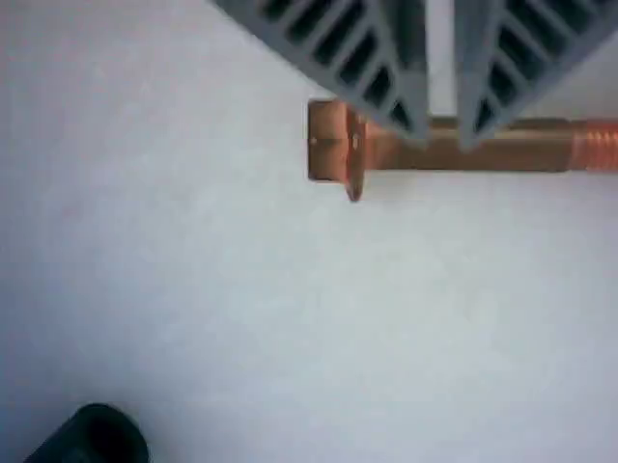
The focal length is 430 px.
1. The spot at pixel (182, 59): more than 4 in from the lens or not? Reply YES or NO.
YES.
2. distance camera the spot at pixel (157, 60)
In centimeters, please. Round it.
~24 cm.
